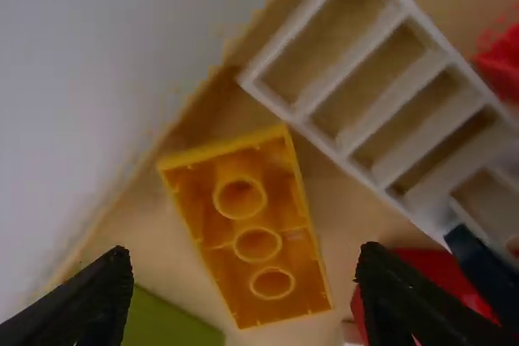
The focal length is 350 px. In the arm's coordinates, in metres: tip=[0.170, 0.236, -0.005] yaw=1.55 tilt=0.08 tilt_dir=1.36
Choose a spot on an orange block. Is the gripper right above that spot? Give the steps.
Orange block: at (265, 229)
Where the gripper would land: (245, 257)
Error right in the picture ≈ 0.006 m
Error up in the picture ≈ 0.009 m
Picture right, in the arm's axes = (cos(yaw), sin(yaw)) = (cos(1.55), sin(1.55)) = (0.021, 1.000)
Picture up, in the arm's axes = (-sin(yaw), cos(yaw)) = (-1.000, 0.021)
Move = error right × picture right + error up × picture up = 0.006 × (0.021, 1.000) + 0.009 × (-1.000, 0.021) = (-0.009, 0.006) m
New position = tip + move = (0.170, 0.236) + (-0.009, 0.006) = (0.161, 0.242) m
Length of the move = √((-0.009)² + 0.006²) = 0.011 m
Lined up (within 0.02 m)? 0.011 < 0.02, so yes
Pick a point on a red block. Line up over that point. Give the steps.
Red block: at (445, 271)
Where the gripper would land: (245, 257)
Error right in the picture ≈ 0.075 m
Error up in the picture ≈ -0.025 m
Picture right, in the arm's axes = (cos(yaw), sin(yaw)) = (cos(1.55), sin(1.55)) = (0.021, 1.000)
Picture up, in the arm's axes = (-sin(yaw), cos(yaw)) = (-1.000, 0.021)
Move = error right × picture right + error up × picture up = 0.075 × (0.021, 1.000) + (-0.025) × (-1.000, 0.021) = (0.027, 0.074) m
New position = tip + move = (0.170, 0.236) + (0.027, 0.074) = (0.197, 0.310) m
Length of the move = √(0.027² + 0.074²) = 0.079 m
Lined up before moving (within 0.02 m)? 0.079 ≥ 0.02, so no
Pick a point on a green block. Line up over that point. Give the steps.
Green block: at (167, 322)
Where the gripper would land: (245, 257)
Error right in the picture ≈ -0.029 m
Error up in the picture ≈ -0.052 m
Picture right, in the arm's axes = (cos(yaw), sin(yaw)) = (cos(1.55), sin(1.55)) = (0.021, 1.000)
Picture up, in the arm's axes = (-sin(yaw), cos(yaw)) = (-1.000, 0.021)
Move = error right × picture right + error up × picture up = -0.029 × (0.021, 1.000) + (-0.052) × (-1.000, 0.021) = (0.051, -0.030) m
New position = tip + move = (0.170, 0.236) + (0.051, -0.030) = (0.221, 0.206) m
Length of the move = √(0.051² + (-0.030)²) = 0.059 m
Lined up before moving (within 0.02 m)? 0.059 ≥ 0.02, so no
